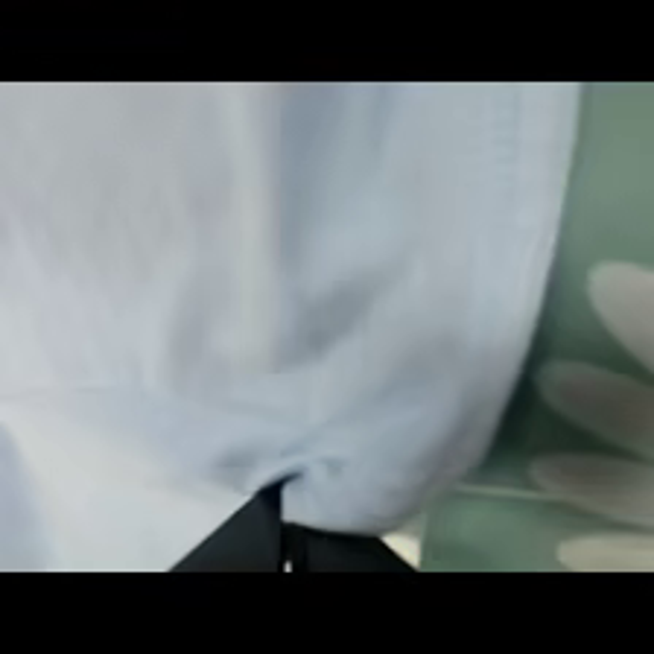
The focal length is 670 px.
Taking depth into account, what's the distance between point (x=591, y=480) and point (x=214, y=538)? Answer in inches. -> Approximately 3.1 inches
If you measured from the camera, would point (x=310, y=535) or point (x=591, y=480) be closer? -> Point (x=591, y=480)
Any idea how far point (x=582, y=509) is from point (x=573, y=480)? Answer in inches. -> Approximately 0.3 inches
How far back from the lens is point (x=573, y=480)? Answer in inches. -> Approximately 5.3 inches
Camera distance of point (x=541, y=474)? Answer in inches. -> Approximately 5.4 inches
